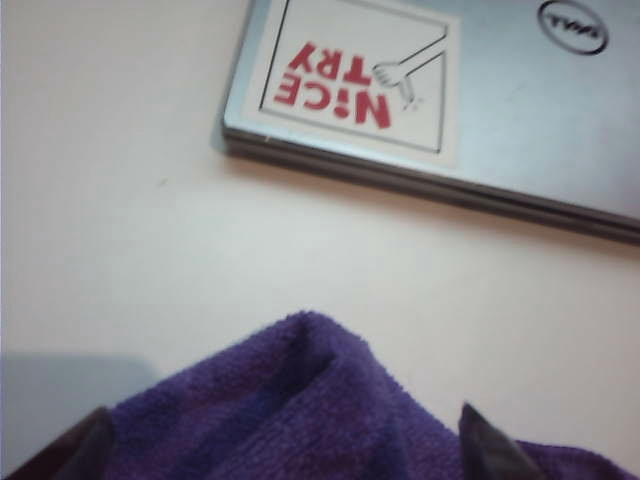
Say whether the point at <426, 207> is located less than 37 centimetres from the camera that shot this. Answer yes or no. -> yes
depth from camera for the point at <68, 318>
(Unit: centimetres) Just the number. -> 15.4
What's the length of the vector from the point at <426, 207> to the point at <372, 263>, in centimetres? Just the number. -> 3.9
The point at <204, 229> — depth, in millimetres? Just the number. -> 177
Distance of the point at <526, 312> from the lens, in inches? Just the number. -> 7.4
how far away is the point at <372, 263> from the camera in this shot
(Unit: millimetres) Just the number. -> 184
